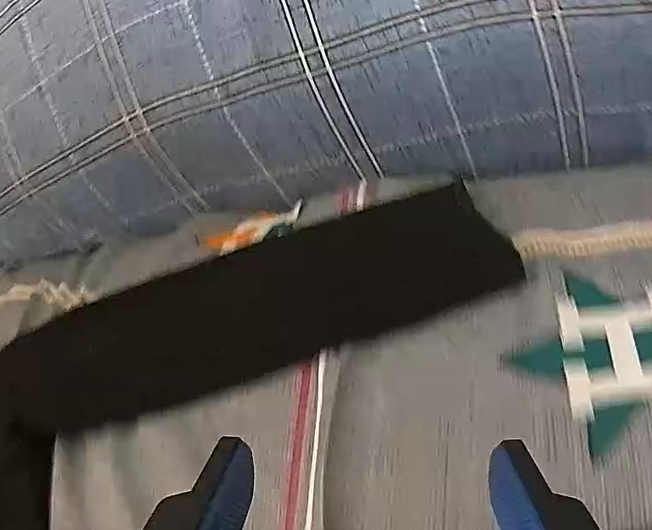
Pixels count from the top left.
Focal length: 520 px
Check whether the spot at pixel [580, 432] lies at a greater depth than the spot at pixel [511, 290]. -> no
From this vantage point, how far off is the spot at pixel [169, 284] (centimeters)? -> approximately 34.7 centimeters
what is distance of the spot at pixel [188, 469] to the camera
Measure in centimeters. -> approximately 24.8 centimeters
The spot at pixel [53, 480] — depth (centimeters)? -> approximately 27.1 centimeters
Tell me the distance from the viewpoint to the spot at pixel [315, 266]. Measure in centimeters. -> approximately 31.1 centimeters
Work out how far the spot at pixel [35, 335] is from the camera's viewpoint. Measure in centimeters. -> approximately 35.2 centimeters
